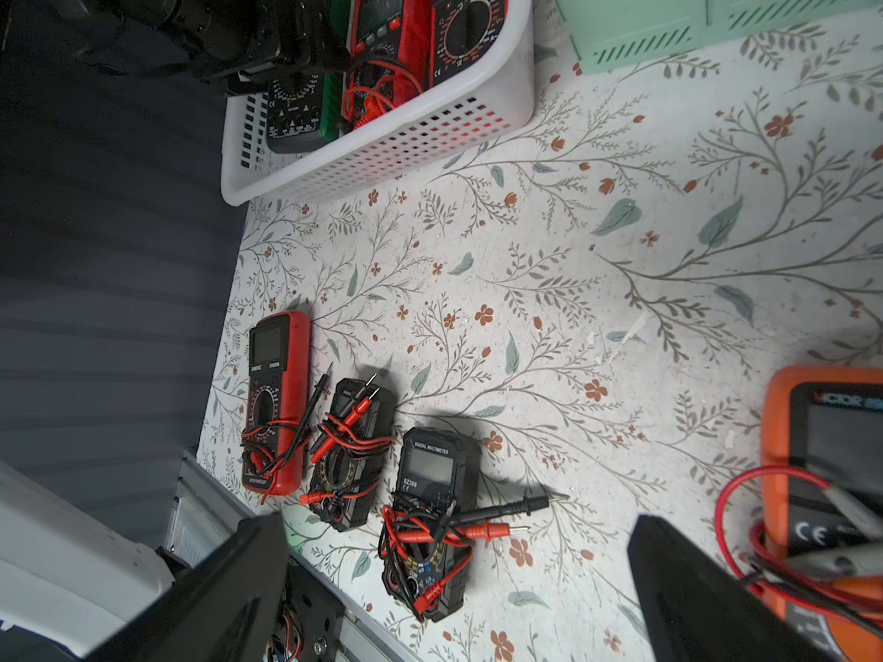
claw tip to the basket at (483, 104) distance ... 26.8 cm
